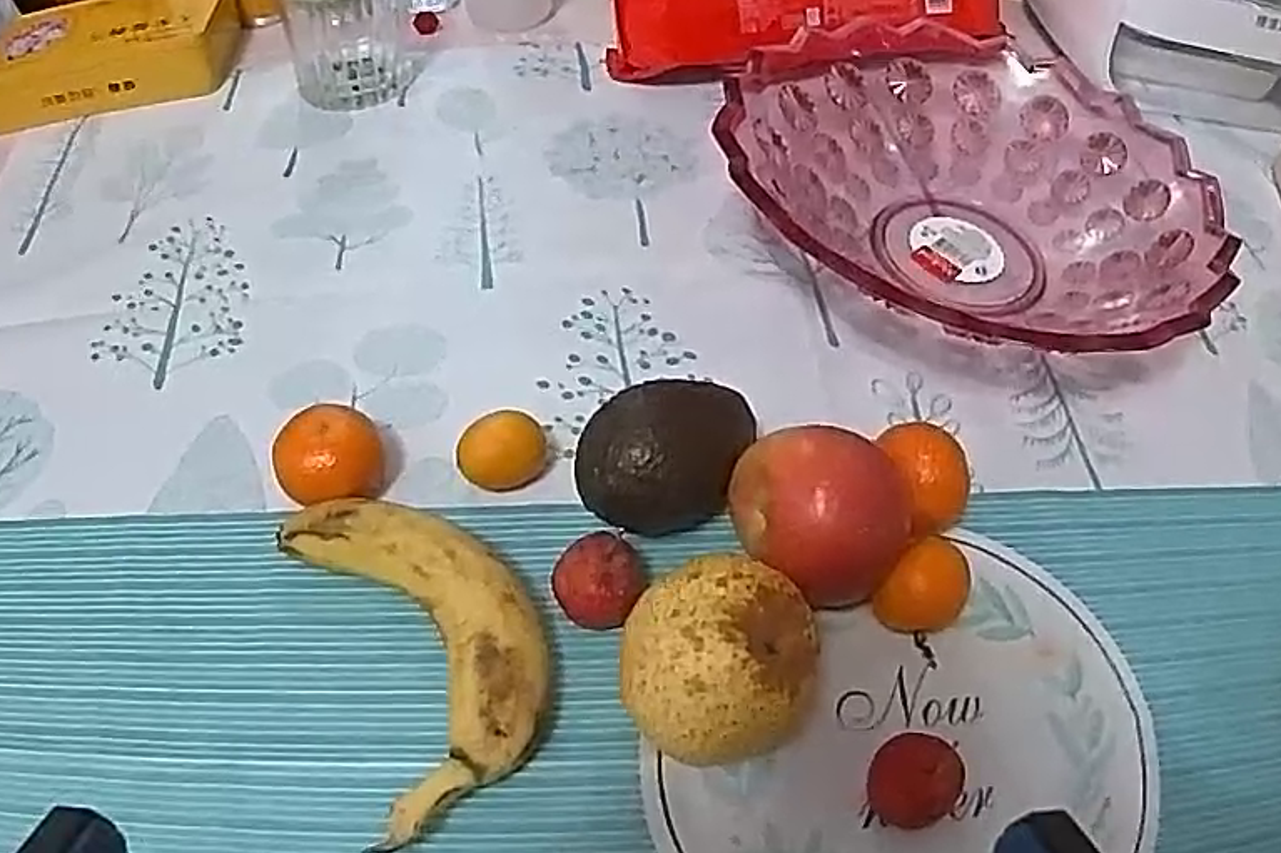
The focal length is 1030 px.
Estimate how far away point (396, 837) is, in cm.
32.5
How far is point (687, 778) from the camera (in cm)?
35.1
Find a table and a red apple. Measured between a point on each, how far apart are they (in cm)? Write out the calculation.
Table: at (154, 735), depth ~ 36.4 cm
Red apple: at (817, 513), depth ~ 34.4 cm
Difference in the image plane ~ 25.5 cm
Depth difference = 36.4 - 34.4 = 2.0 cm
Total distance = sqrt(difference in the image plane**2 + depth difference**2) = sqrt(25.5**2 + 2.0**2) = 25.6 cm
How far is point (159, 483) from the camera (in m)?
0.433
